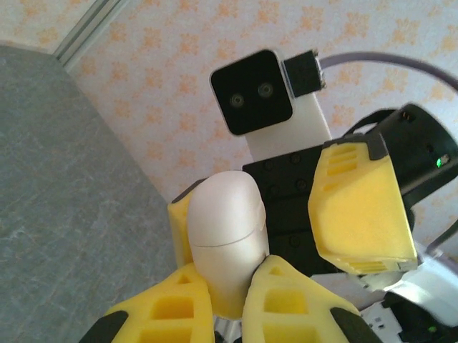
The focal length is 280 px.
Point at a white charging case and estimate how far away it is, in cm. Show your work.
Position in the image: (225, 215)
Endpoints: (221, 172), (235, 318)
Size in pixels = sqrt((235 - 221)**2 + (318 - 172)**2) = 147 px
True size ~ 4.4 cm
Distance = focal length * true size / size in pixels = 280 * 4.4 / 147 = 8.4 cm
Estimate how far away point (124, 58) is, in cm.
71.4
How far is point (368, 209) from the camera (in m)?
0.082
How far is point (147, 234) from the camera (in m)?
0.597
